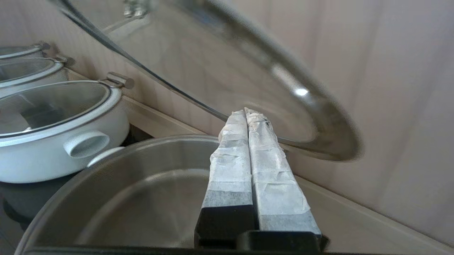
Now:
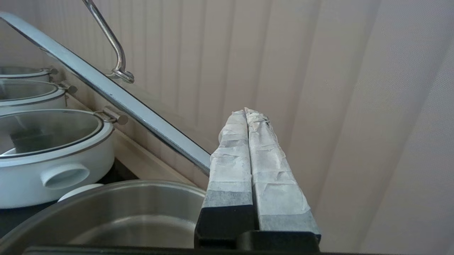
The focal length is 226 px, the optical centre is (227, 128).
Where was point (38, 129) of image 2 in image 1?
[47, 104]
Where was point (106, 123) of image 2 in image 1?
[113, 89]
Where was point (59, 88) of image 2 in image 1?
[57, 62]
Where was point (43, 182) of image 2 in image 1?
[68, 152]
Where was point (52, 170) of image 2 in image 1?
[73, 140]
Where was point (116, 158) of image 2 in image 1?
[130, 122]
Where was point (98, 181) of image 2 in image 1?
[120, 144]
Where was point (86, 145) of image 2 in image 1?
[99, 111]
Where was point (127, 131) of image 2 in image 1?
[135, 95]
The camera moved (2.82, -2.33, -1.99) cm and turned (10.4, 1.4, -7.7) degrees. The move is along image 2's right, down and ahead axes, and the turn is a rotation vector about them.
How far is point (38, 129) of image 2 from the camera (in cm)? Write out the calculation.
Match in image 1: (47, 104)
Lens distortion: small
Without the rotation = (47, 104) rotated by (-10.4, -1.4, 7.7) degrees = (42, 120)
Disparity in y = 120 − 129 = -9 px, too small to triangulate
Estimated depth ≈ 60.6 cm
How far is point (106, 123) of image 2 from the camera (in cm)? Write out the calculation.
Match in image 1: (113, 89)
Lens distortion: small
Without the rotation = (113, 89) rotated by (-10.4, -1.4, 7.7) degrees = (112, 115)
Disparity in y = 115 − 123 = -8 px, too small to triangulate
Estimated depth ≈ 61.3 cm
